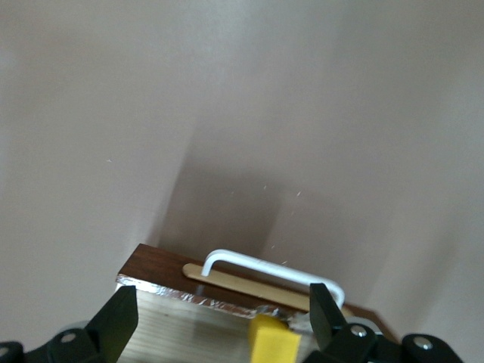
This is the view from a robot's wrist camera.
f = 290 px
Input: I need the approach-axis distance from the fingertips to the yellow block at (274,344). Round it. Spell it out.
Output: Five inches
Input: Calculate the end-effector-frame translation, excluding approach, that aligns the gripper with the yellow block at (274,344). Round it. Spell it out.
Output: Right two inches, down five inches
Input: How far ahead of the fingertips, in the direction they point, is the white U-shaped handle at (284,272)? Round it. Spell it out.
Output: Six inches
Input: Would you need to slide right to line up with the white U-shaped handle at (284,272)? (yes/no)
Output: Yes
